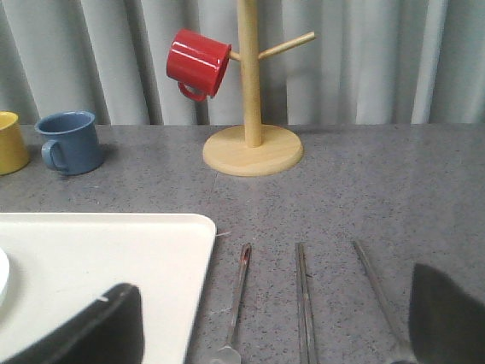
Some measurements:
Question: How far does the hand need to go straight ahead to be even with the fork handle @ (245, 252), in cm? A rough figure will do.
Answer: Close to 30 cm.

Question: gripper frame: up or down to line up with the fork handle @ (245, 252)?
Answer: Move down.

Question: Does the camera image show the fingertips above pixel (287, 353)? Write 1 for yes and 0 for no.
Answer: 1.

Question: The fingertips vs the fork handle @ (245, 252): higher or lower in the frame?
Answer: The fingertips are lower in the frame.

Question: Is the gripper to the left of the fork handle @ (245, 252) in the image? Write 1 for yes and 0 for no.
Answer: 0

